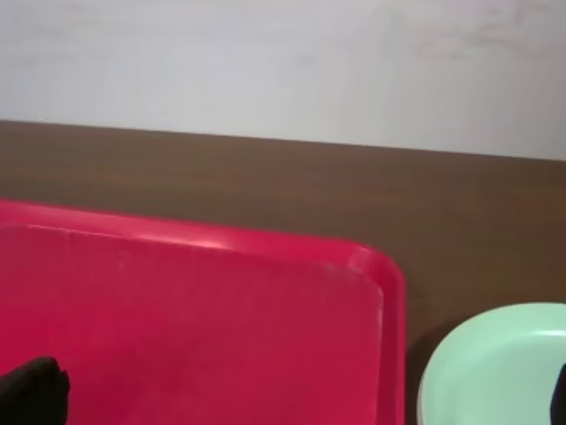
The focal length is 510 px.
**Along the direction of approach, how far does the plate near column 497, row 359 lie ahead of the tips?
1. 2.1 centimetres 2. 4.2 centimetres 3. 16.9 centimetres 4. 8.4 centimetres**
3

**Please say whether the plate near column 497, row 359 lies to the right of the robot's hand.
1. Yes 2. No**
1

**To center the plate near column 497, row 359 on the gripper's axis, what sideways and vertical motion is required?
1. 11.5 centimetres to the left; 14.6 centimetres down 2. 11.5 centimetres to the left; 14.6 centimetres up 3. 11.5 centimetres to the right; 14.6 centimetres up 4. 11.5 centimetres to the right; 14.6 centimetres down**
4

